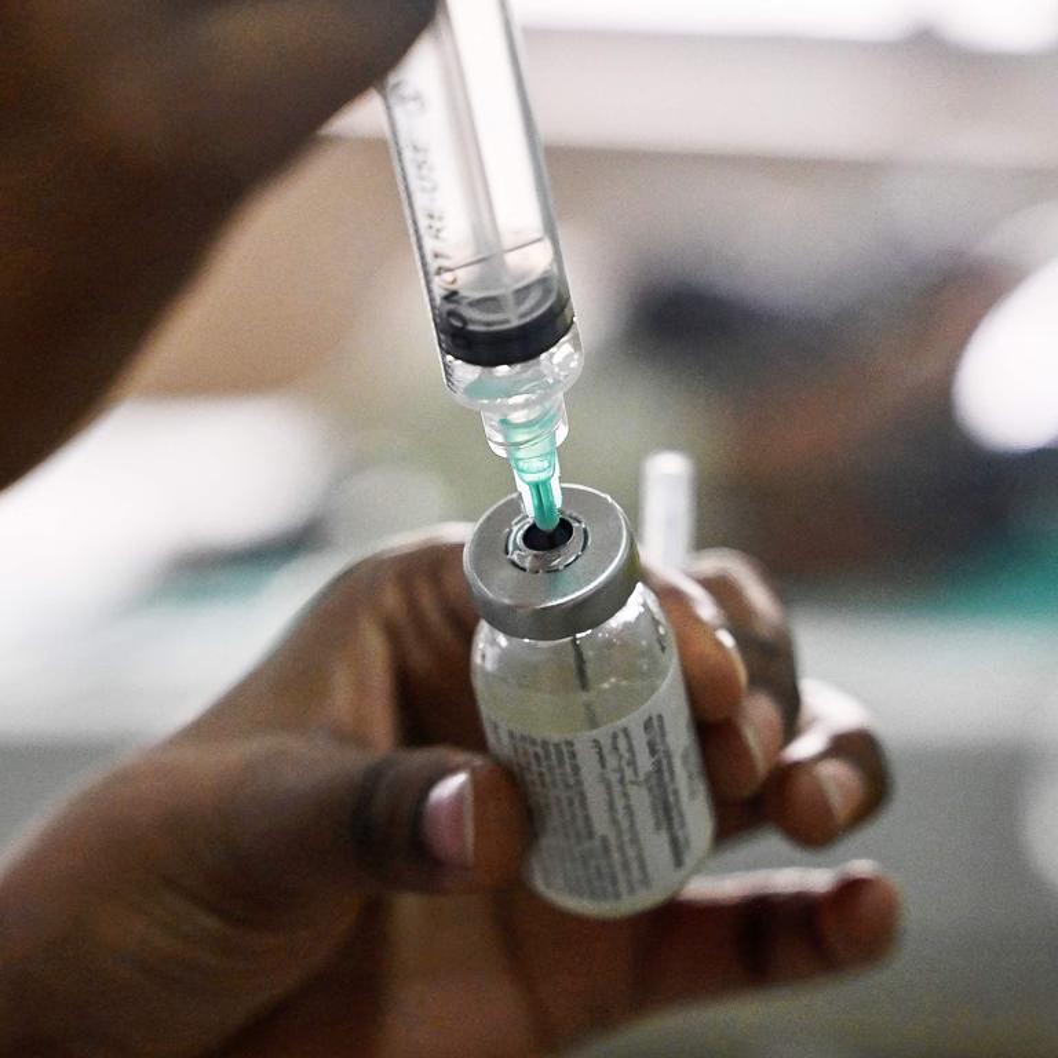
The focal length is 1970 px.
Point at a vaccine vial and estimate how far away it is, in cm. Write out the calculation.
Location: (588, 708)
Edge pixels: (514, 498), (638, 911)
Apparent span = √((638 - 514)² + (911 - 498)²) = 431 px
Actual span ≈ 4.7 cm
Distance from the camera = focal length · actual span / apparent span = 1970 · 4.7 / 431 = 21.5 cm
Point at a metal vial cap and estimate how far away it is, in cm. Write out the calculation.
Location: (554, 571)
Edge pixels: (470, 587), (635, 548)
Apparent span = √((635 - 470)² + (587 - 548)²) = 170 px
Actual span ≈ 1.8 cm
Distance from the camera = focal length · actual span / apparent span = 1970 · 1.8 / 170 = 20.9 cm
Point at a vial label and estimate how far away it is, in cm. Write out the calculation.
Location: (613, 805)
Edge pixels: (588, 912), (674, 664)
Apparent span = √((674 - 588)² + (912 - 664)²) = 262 px
Actual span ≈ 3.0 cm
Distance from the camera = focal length · actual span / apparent span = 1970 · 3.0 / 262 = 22.6 cm
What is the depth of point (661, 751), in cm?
22.0
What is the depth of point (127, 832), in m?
0.257
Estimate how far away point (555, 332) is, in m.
0.208
